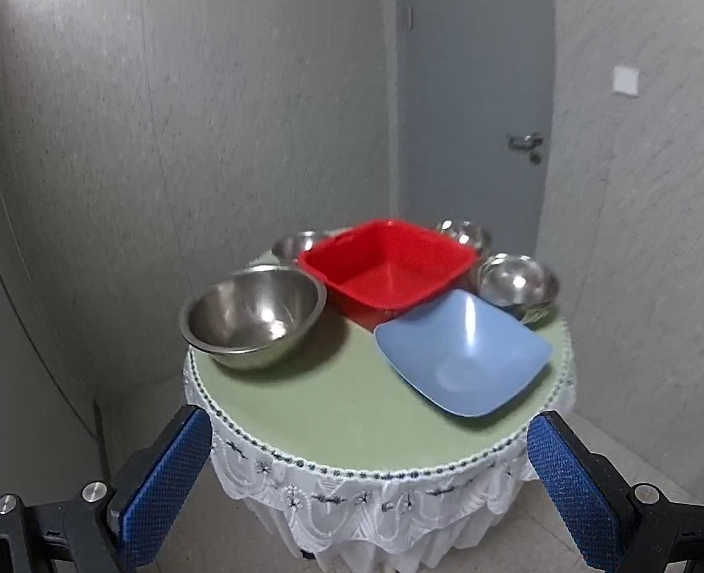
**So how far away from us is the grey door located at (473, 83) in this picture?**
Approximately 1.52 m

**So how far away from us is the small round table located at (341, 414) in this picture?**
Approximately 0.64 m

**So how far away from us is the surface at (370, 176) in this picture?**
Approximately 2.11 m

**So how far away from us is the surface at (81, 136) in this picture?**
Approximately 1.17 m

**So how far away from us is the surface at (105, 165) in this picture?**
Approximately 1.29 m

